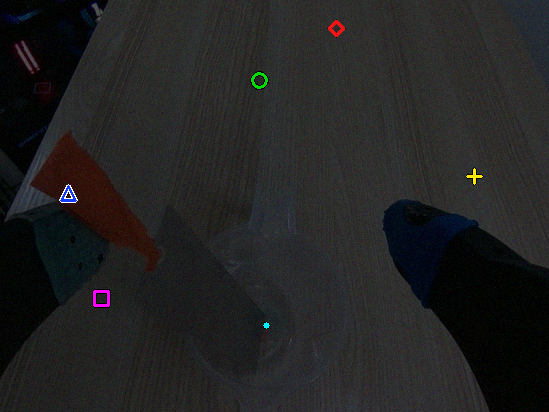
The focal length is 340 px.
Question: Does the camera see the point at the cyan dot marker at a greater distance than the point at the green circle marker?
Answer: no

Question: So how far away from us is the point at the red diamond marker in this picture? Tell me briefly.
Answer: 18.1 inches or so.

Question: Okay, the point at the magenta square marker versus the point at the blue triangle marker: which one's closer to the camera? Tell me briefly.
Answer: Pretty sure it's the point at the blue triangle marker.

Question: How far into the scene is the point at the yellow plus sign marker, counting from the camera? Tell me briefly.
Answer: 14.4 inches or so.

